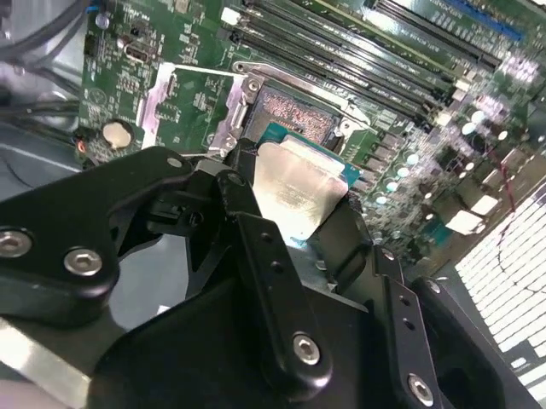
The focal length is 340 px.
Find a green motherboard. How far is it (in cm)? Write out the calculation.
Location: (415, 89)
Edge pixels: (86, 130), (528, 130)
Size in the image = 528 - 86 = 442 px
Actual size ≈ 31.7 cm
Distance = focal length × actual size / size in the image = 340 × 31.7 / 442 = 24.4 cm
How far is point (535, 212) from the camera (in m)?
0.22
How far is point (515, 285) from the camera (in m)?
0.22
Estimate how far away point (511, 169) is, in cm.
24.1
